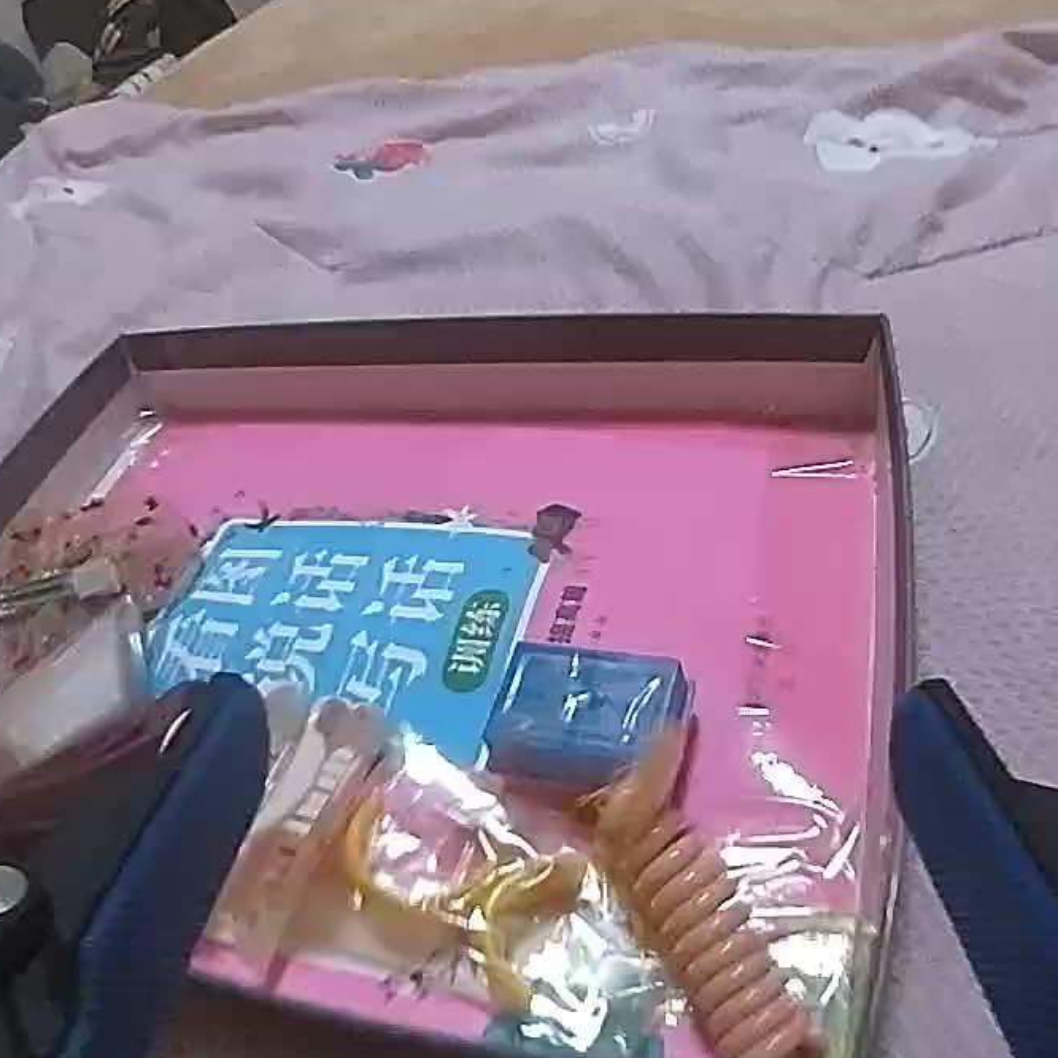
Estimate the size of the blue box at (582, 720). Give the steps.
True size ~ 3.8 cm
Edges: (494, 709), (658, 730)
Apparent size = sqrt((658 - 494)**2 + (730 - 709)**2) = 165 px
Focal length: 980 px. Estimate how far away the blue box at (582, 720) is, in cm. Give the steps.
Depth = focal length * true size / apparent size = 980 * 3.8 / 165 = 22.6 cm
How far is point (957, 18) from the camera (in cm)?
67.4
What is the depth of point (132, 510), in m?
0.295
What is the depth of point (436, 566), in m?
0.286
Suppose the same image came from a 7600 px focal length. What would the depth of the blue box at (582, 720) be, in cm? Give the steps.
Depth = focal length * true size / apparent size = 7600 * 3.8 / 165 = 175.0 cm
